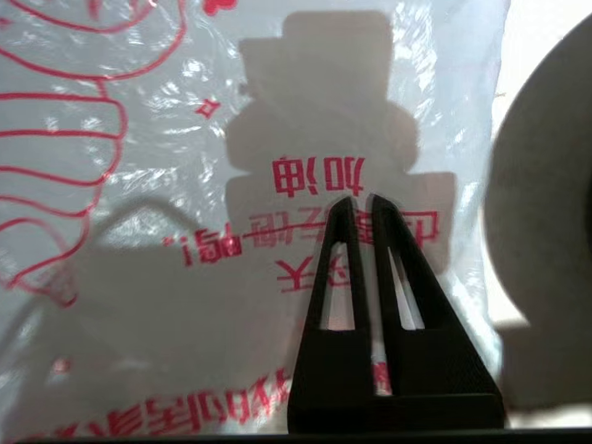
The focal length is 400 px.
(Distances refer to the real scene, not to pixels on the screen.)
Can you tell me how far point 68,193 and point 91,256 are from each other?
0.112 feet

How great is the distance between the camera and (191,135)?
0.201 m

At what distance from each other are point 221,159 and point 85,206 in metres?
0.070

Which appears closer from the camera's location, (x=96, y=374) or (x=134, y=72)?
(x=134, y=72)

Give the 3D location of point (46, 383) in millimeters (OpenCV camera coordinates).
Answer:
(-138, 90, 235)

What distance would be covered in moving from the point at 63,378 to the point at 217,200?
0.443ft

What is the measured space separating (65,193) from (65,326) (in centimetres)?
7.6

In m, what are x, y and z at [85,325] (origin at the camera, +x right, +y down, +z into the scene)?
(-0.114, 0.057, 0.230)

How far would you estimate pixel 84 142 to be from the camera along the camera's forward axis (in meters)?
0.198

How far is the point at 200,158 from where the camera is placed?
20.3 cm

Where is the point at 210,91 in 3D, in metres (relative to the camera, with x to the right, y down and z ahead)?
(-0.039, -0.061, 0.195)

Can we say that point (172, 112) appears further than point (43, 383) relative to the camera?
No

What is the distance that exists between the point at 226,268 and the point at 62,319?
0.310ft

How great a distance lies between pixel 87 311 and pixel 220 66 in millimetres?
147

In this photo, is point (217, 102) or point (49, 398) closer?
point (217, 102)

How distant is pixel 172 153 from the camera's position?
0.663 ft

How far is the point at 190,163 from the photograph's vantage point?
204mm

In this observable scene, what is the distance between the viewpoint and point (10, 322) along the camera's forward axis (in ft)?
0.744

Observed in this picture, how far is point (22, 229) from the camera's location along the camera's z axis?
0.208m

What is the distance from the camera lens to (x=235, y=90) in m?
0.194

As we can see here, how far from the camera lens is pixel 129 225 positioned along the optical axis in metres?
0.209
